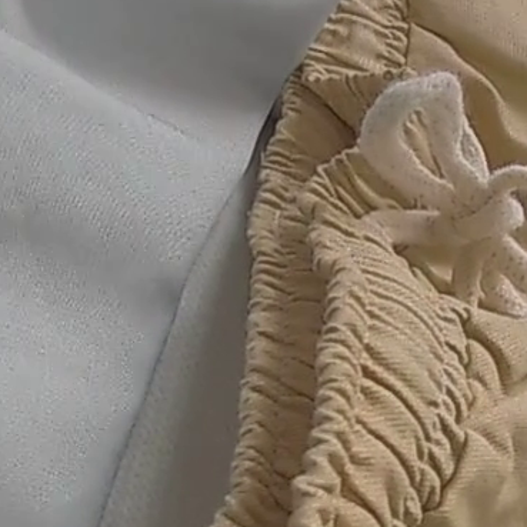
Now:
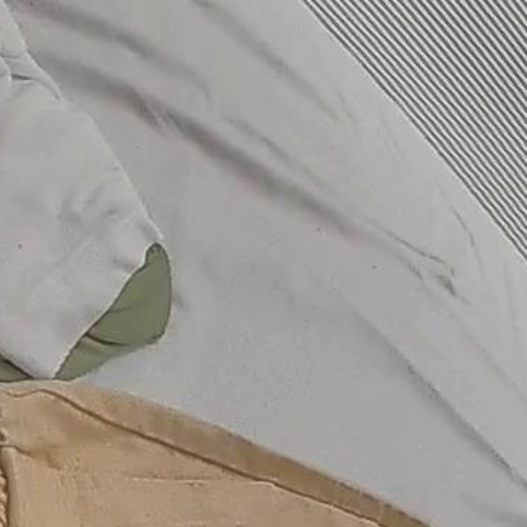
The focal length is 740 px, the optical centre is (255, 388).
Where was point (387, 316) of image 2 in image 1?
out of view
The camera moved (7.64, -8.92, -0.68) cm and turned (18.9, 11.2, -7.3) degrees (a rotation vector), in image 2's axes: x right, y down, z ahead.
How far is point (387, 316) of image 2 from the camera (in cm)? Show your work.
Same point in image 1: out of view, so can't triangulate
Depth ≈ 58.6 cm
